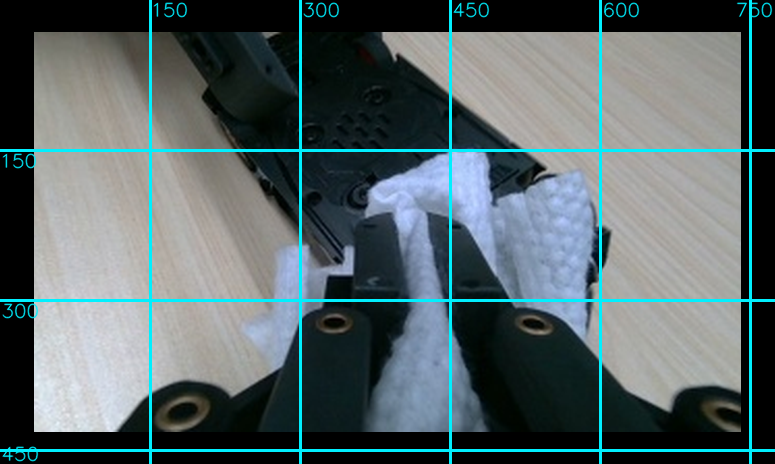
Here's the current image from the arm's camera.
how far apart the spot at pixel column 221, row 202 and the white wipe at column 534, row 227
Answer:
106 mm
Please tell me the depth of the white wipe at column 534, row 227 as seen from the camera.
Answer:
99 mm
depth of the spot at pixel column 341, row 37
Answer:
185 mm
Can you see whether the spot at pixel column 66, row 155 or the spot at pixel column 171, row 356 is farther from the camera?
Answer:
the spot at pixel column 66, row 155
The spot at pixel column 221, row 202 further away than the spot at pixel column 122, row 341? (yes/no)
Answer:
yes
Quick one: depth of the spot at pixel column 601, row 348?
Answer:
157 mm
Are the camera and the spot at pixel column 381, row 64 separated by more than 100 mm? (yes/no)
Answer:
yes
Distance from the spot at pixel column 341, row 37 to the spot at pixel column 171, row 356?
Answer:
138 mm
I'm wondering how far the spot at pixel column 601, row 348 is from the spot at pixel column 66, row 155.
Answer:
197 mm
